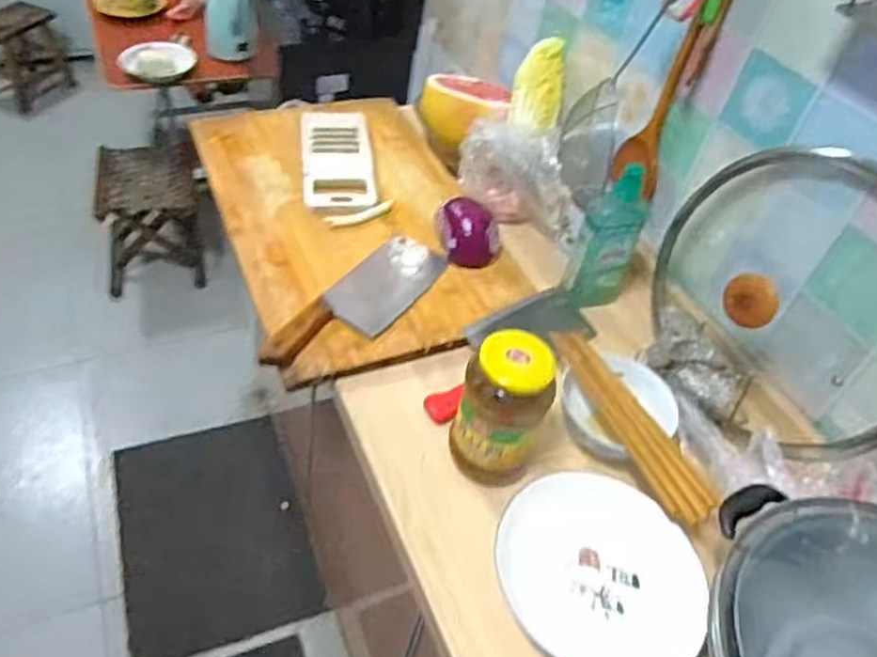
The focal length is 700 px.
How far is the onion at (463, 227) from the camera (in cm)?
96.3
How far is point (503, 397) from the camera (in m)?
0.663
